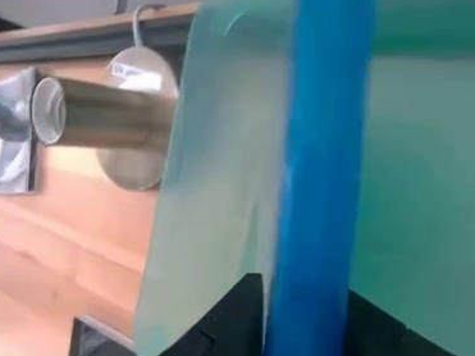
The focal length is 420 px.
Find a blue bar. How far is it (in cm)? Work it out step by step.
Location: (333, 32)
Opposite edges: (279, 223), (353, 229)
Apparent size = √((353 - 279)² + (229 - 223)²) = 74 px
Real size ≈ 1.3 cm
Depth = focal length · real size / apparent size = 420 · 1.3 / 74 = 7.4 cm
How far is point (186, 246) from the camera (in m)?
0.22
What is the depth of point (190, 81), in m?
0.20
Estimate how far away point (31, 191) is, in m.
0.41
